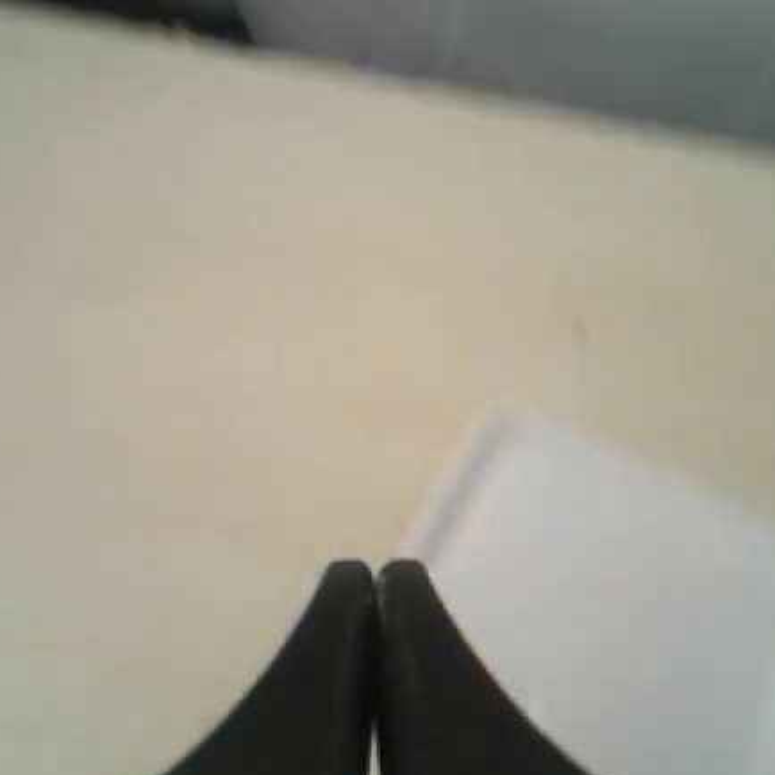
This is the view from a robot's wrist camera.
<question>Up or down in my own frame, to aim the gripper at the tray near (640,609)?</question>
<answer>down</answer>
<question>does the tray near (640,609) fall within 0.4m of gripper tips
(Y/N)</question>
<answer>Y</answer>
